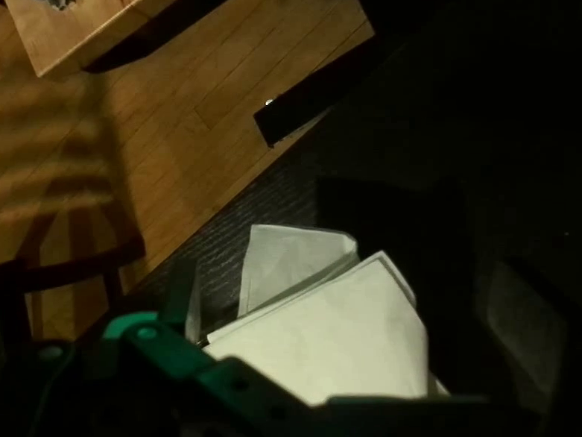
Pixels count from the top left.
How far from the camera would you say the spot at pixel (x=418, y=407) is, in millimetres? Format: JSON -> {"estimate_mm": 98}
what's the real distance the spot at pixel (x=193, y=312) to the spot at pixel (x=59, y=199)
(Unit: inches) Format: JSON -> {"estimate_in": 56.4}
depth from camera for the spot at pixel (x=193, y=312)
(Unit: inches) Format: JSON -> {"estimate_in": 5.4}
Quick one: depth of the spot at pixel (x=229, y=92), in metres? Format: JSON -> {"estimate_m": 1.269}
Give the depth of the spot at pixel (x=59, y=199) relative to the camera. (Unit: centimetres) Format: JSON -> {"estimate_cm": 143.6}
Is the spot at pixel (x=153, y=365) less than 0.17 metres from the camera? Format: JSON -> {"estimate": true}
